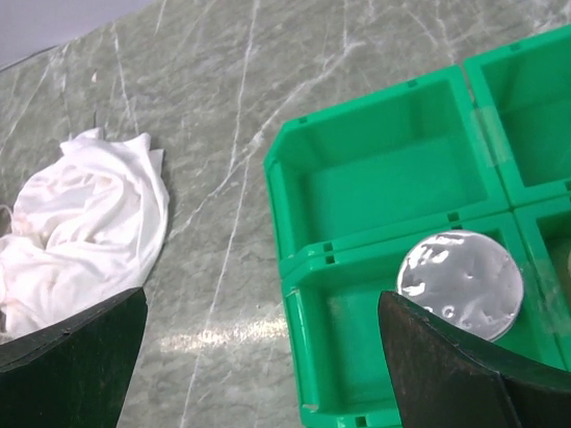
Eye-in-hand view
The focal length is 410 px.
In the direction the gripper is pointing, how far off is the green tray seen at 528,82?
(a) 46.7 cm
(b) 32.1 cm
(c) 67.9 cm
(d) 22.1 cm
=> d
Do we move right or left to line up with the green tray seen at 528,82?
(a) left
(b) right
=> b
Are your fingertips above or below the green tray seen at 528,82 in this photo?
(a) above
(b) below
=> b
